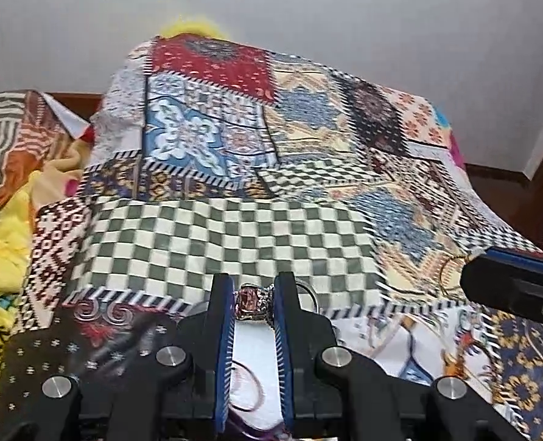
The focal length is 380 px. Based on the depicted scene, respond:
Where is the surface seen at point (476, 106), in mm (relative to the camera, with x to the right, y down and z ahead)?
(1090, -576, 1696)

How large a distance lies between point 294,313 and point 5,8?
159.5 centimetres

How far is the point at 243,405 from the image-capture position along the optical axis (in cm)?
20.8

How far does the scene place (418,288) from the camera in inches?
12.78

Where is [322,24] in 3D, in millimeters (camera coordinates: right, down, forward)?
(207, -766, 1323)

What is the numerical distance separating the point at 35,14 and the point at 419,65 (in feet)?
5.393

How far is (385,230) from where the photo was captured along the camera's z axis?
0.353 metres

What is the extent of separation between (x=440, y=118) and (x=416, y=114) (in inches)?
3.29

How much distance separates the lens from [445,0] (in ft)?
4.242

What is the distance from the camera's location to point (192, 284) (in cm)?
28.5

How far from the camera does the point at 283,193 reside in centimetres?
48.0

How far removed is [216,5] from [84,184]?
106.0 centimetres

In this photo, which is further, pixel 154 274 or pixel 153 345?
pixel 154 274

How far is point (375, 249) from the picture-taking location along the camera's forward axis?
1.077 ft

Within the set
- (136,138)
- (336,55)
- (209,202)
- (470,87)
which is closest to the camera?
(209,202)

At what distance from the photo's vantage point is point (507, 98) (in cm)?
168.3

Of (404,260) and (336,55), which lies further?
(336,55)

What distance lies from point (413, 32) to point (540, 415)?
155.3 cm

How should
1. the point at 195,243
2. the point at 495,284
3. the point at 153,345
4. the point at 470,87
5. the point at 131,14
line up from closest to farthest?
the point at 495,284
the point at 153,345
the point at 195,243
the point at 131,14
the point at 470,87

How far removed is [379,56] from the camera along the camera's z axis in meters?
1.452

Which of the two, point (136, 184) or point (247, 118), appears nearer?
point (136, 184)

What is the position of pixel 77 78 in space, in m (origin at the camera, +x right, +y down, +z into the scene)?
(-0.783, -0.563, 1.283)

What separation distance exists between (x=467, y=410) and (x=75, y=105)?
92.2 centimetres
